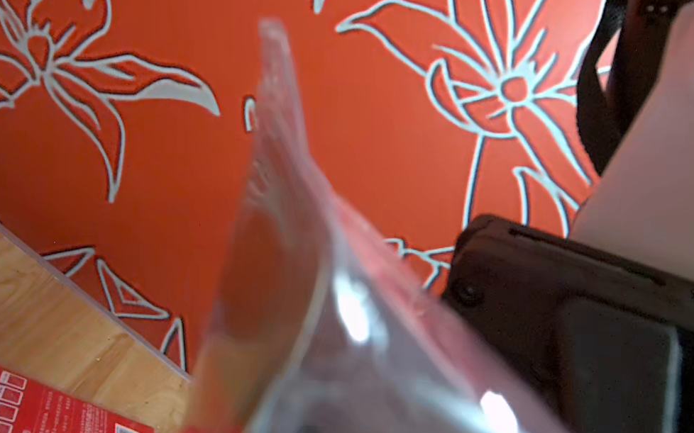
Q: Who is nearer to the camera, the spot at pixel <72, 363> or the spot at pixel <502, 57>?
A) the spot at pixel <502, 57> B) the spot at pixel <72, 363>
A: B
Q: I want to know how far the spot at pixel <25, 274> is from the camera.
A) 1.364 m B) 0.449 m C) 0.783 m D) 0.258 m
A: B
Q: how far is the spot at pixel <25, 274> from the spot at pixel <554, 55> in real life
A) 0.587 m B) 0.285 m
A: A
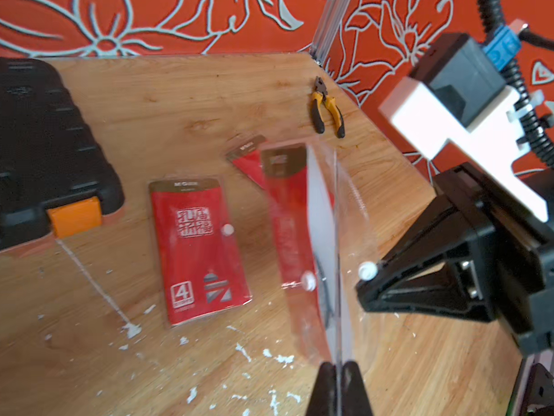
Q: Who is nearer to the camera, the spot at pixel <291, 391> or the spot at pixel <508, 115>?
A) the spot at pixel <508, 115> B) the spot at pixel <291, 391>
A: A
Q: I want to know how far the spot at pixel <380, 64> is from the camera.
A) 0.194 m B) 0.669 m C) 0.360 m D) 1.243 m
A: B
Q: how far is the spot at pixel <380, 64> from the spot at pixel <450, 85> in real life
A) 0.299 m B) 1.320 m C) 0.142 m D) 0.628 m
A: D
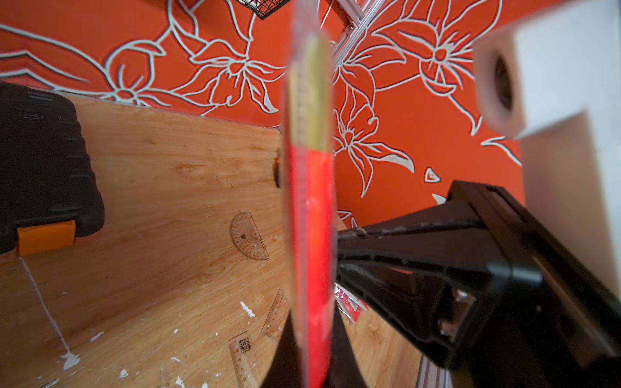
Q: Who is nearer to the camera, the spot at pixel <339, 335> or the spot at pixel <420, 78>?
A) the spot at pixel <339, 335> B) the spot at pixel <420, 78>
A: A
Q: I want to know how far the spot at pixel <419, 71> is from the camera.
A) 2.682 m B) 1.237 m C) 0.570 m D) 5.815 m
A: C
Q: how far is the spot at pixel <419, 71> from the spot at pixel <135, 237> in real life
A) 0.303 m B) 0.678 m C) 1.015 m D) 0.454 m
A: B
